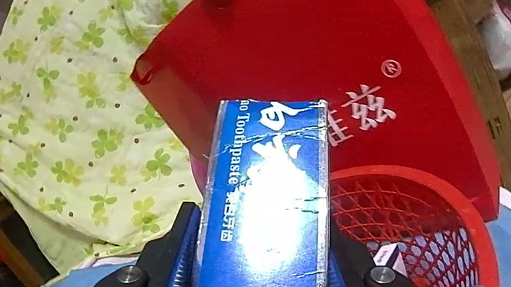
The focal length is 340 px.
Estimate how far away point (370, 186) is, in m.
0.25
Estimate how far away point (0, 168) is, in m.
1.06
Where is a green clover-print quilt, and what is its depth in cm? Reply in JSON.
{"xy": [80, 42], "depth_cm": 112.4}
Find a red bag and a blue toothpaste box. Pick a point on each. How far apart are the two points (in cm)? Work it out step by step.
Red bag: at (326, 42), depth ≈ 24.3 cm
Blue toothpaste box: at (266, 223), depth ≈ 9.8 cm
Difference in the image plane ≈ 10.4 cm
Depth difference = 24.3 − 9.8 = 14.5 cm
Straight-line distance = √(difference in the image plane² + depth difference²) = √(10.4² + 14.5²) = 17.8 cm
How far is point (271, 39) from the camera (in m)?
0.26
